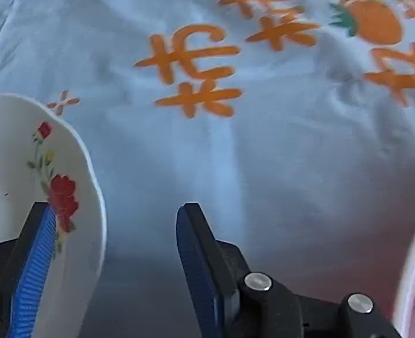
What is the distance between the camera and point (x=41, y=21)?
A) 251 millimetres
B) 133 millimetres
A
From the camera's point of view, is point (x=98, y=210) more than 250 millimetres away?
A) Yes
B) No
B
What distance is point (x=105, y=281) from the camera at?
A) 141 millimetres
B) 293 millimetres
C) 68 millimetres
A
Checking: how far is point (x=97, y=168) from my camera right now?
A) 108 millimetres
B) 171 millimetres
B
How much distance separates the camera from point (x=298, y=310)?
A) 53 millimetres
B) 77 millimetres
B
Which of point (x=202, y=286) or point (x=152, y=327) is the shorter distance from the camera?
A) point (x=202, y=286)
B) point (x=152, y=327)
A
